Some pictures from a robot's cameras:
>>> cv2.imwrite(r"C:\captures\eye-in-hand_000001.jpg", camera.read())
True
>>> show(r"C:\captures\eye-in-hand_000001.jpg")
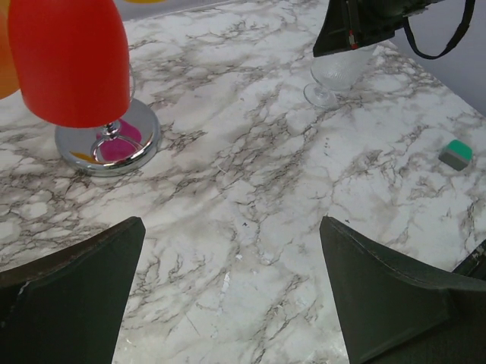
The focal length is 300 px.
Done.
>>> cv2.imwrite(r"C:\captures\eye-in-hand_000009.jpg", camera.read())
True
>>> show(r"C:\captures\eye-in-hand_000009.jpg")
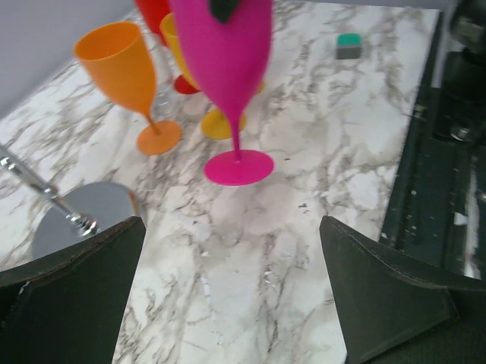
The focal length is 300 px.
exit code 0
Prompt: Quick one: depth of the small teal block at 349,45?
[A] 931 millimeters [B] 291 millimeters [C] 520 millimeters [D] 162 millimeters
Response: [C] 520 millimeters

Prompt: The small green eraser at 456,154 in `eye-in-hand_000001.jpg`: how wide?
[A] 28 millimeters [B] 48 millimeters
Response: [B] 48 millimeters

